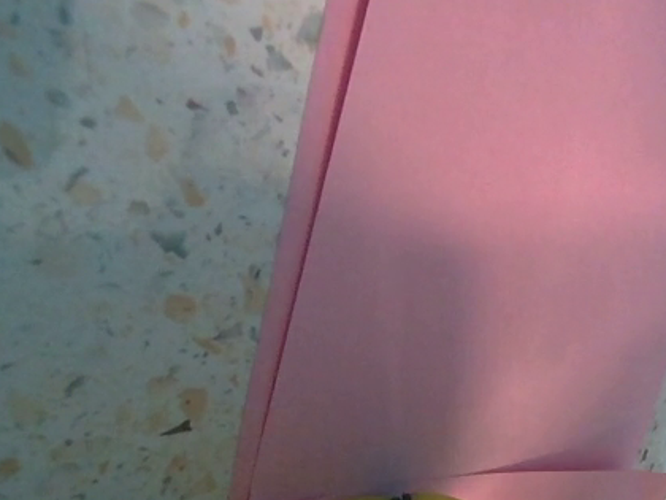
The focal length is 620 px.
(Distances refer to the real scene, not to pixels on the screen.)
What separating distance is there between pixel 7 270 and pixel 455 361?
0.194ft

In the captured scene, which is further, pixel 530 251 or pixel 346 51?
pixel 530 251

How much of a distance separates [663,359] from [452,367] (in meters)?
0.06

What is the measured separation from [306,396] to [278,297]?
14mm

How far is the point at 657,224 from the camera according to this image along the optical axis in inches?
4.32

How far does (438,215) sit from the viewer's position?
0.08 m

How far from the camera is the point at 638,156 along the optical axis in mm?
101

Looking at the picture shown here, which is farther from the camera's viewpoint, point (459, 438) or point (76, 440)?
point (459, 438)

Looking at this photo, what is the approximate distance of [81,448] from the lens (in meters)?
0.06

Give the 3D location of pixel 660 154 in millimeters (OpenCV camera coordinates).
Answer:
(57, -17, 104)

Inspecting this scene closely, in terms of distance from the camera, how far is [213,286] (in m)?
0.07

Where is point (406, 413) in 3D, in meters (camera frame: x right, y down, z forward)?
(0.011, 0.023, 0.086)

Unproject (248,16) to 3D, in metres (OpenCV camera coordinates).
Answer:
(-0.008, -0.022, 0.061)

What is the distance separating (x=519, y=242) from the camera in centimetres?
9.0

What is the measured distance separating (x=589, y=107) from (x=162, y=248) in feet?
0.22

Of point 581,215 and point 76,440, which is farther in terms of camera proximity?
point 581,215

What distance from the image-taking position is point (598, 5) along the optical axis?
87mm

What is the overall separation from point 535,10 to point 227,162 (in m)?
0.05

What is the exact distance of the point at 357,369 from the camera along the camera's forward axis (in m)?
0.08

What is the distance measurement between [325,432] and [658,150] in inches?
2.95

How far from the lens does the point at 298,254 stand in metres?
0.07
